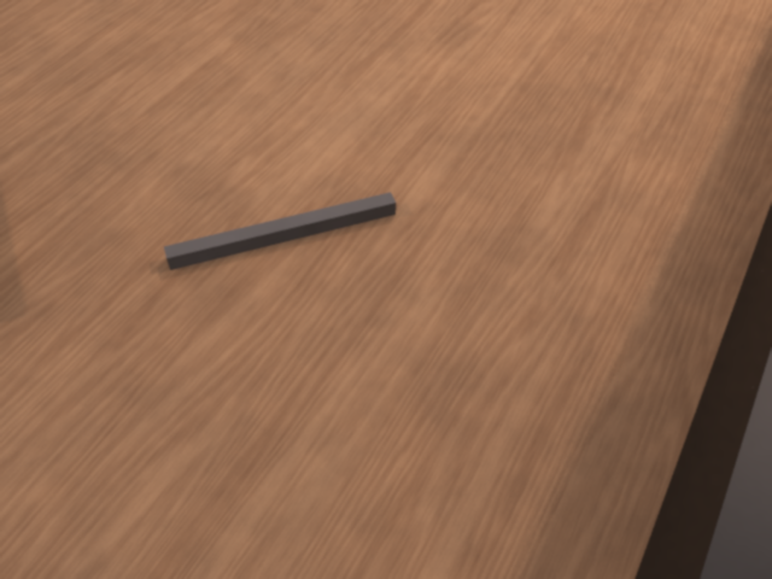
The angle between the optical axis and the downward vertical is 39 degrees.
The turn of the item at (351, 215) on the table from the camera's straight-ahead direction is 70 degrees.
